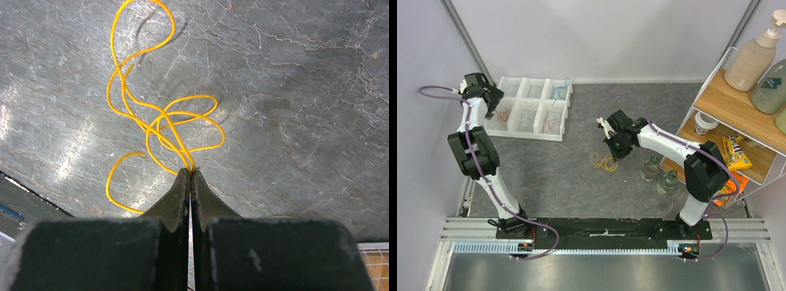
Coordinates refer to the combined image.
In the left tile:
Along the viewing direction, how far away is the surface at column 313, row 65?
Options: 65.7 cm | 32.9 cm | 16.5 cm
16.5 cm

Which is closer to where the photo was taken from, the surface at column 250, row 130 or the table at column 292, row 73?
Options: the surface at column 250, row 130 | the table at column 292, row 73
the table at column 292, row 73

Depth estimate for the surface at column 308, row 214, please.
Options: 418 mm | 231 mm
231 mm

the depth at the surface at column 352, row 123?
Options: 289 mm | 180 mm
180 mm

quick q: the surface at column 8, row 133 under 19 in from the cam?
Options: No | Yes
Yes

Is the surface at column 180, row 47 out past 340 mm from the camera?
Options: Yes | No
No

